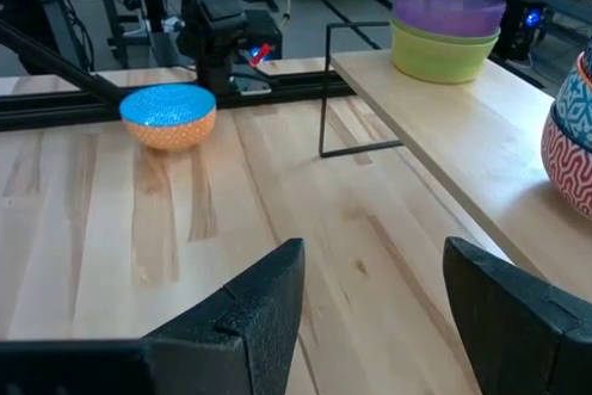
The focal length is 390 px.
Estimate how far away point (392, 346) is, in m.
0.34
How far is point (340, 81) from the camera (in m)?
0.70
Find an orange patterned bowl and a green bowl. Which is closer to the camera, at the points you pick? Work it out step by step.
Orange patterned bowl: at (166, 110), depth ≈ 54.5 cm
Green bowl: at (439, 62), depth ≈ 39.3 cm
Comparison: 39.3 < 54.5
Closer to the camera: green bowl
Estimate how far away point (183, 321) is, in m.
0.06
